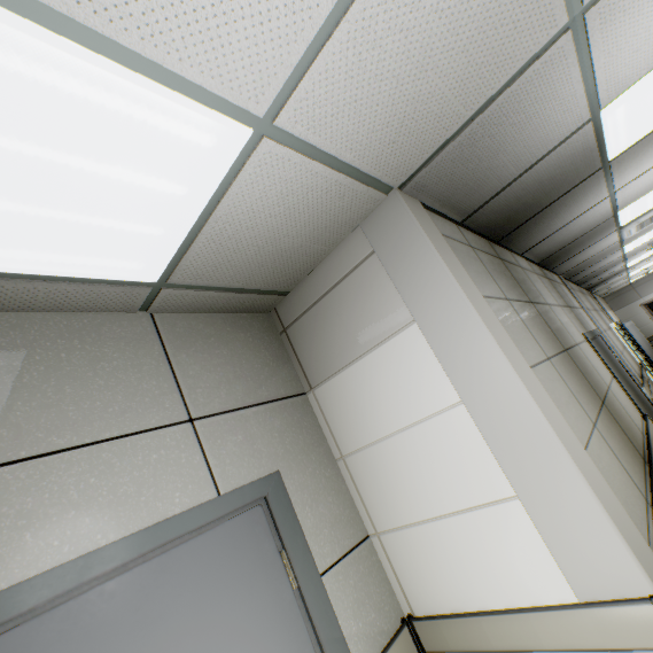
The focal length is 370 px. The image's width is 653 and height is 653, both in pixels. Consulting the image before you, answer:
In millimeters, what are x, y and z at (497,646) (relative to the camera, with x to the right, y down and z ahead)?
(838, 1578, 1794)

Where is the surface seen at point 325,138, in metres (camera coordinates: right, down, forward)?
(-0.01, -0.79, 1.57)

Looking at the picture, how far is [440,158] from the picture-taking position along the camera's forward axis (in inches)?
81.4

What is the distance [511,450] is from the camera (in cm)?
177

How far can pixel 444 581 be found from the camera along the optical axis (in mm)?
2013

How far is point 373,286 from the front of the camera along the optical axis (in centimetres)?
226

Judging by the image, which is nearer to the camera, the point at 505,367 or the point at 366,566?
the point at 505,367

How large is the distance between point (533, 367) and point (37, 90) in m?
2.45

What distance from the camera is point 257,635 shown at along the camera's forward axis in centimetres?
156

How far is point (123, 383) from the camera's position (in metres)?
1.78

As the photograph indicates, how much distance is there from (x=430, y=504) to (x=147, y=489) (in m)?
1.49

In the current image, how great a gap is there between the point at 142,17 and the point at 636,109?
3.07 m

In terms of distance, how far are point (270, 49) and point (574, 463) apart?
6.48 feet

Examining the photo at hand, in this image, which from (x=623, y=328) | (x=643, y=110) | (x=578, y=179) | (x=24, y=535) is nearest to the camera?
(x=24, y=535)

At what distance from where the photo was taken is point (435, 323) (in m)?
2.00

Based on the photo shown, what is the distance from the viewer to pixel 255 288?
2409 millimetres

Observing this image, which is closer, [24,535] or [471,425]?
[24,535]

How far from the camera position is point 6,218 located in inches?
48.6

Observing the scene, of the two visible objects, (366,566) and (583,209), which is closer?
(366,566)

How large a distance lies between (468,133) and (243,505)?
225 centimetres

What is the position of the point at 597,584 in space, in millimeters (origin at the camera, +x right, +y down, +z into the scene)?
(1144, 1097, 1572)

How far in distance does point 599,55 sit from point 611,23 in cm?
18

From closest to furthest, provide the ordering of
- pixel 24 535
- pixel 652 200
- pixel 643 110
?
pixel 24 535 < pixel 643 110 < pixel 652 200
